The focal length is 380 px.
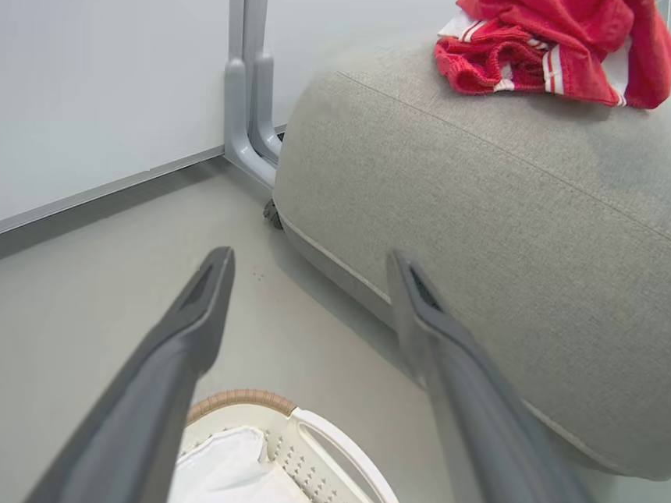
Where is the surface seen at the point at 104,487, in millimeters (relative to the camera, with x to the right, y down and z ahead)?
(-32, 33, 49)

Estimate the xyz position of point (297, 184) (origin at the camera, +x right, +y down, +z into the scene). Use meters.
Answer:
(-0.049, -0.088, 0.485)

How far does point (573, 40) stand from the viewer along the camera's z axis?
0.332 meters

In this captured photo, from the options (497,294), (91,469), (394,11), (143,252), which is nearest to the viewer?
(91,469)

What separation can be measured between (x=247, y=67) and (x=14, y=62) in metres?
0.358

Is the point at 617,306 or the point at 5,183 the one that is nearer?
the point at 617,306

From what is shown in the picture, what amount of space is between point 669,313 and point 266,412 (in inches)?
12.96

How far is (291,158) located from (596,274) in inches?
13.41

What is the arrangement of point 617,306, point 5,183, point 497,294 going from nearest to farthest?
1. point 617,306
2. point 497,294
3. point 5,183

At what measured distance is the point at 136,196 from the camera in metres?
0.651

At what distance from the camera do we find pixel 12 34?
1.175 feet

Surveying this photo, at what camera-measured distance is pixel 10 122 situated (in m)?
0.404

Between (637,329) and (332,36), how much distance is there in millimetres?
724

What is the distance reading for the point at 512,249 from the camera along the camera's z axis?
35.0 cm

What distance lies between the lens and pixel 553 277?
1.116ft

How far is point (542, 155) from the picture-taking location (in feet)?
1.121

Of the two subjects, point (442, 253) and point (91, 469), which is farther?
point (442, 253)

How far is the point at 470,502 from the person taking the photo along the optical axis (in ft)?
0.201

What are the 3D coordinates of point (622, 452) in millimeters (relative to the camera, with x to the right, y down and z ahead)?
(270, 190, 374)

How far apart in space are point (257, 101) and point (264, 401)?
0.563 metres

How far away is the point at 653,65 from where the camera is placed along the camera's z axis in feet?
1.128

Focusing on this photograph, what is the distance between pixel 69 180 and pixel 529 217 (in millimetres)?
576
